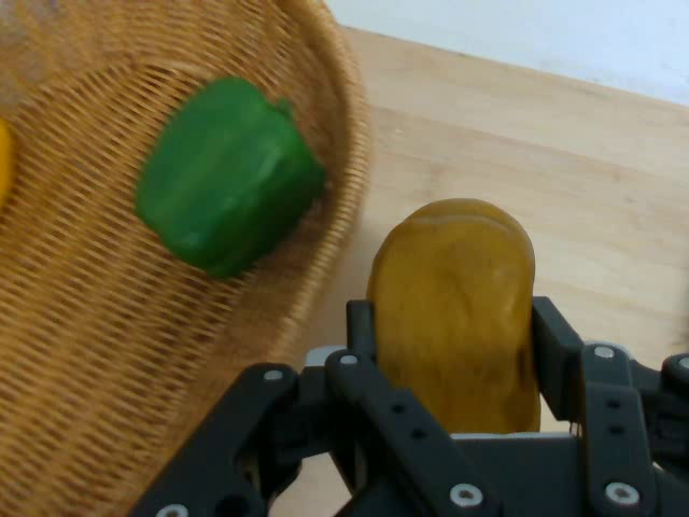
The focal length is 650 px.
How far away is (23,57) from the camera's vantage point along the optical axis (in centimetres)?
34.4

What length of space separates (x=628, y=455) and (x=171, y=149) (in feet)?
0.74

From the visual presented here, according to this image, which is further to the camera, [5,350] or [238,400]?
[5,350]

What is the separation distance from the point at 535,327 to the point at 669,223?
19.7 cm

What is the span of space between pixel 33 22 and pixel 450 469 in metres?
0.34

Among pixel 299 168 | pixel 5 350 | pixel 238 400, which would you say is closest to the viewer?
pixel 238 400

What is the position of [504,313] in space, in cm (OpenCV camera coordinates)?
(4.3, 1.5, 17.4)

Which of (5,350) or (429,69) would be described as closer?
(5,350)

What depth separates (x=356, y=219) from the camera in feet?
0.89

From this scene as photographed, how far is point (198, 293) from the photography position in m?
0.32

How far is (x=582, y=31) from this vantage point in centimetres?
36.7

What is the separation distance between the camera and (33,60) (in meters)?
0.35

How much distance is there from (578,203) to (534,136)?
4.3cm

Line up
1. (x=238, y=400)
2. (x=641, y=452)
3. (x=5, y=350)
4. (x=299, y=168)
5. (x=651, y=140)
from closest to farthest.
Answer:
(x=641, y=452) → (x=238, y=400) → (x=299, y=168) → (x=5, y=350) → (x=651, y=140)

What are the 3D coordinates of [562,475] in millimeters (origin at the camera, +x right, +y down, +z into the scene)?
(35, 35, 106)

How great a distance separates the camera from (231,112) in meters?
0.28

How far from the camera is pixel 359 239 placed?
1.107ft

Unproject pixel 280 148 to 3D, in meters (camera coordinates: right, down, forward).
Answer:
(-0.028, -0.047, 0.277)

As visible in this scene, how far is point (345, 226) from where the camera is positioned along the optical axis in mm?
264

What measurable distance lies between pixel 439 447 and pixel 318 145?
23.4 centimetres

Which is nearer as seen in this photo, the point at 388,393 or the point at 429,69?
the point at 388,393

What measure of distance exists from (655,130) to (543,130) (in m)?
0.06

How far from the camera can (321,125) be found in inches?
12.59
